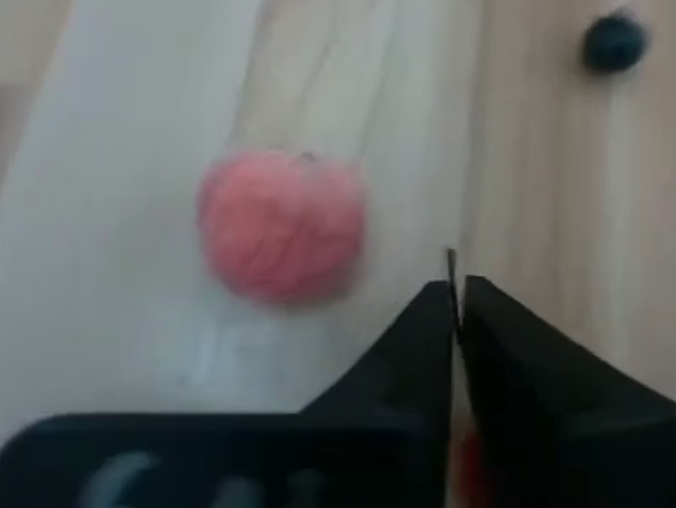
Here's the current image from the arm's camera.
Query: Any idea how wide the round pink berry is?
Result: 3.0 cm
